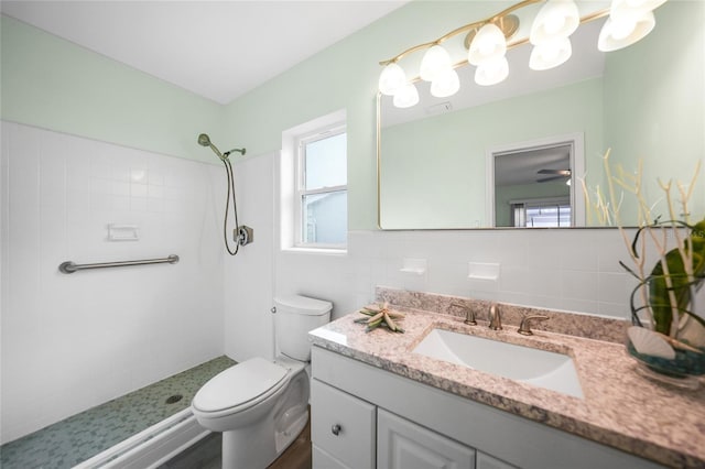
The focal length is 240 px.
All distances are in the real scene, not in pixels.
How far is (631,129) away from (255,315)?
231 centimetres

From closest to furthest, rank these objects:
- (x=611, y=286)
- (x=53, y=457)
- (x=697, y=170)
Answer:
(x=697, y=170) < (x=611, y=286) < (x=53, y=457)

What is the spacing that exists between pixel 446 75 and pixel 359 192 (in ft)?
2.22

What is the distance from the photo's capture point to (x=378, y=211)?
131 centimetres

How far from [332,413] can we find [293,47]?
1.98 metres

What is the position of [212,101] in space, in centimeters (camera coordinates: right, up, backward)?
(-126, 119, -219)

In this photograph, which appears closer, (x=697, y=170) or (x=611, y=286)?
(x=697, y=170)

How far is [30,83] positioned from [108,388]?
6.28ft

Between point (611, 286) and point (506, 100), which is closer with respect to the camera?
point (611, 286)

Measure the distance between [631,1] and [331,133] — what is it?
56.3 inches

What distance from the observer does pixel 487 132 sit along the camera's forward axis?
104cm

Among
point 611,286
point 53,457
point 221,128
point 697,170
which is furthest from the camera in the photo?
point 221,128

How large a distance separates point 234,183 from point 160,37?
1.00 meters

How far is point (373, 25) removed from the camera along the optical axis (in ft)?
4.43

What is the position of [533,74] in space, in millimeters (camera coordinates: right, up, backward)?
(706, 625, -955)

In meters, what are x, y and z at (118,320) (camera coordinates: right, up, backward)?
(-1.63, -0.60, -1.70)

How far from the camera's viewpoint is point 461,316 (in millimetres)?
1081

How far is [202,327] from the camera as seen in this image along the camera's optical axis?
2.12m

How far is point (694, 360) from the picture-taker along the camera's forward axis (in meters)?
0.55

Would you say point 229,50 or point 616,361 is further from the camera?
point 229,50

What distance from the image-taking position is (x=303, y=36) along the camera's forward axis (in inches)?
58.4

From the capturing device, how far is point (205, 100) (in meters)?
2.15

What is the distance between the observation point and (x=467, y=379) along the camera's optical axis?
25.0 inches
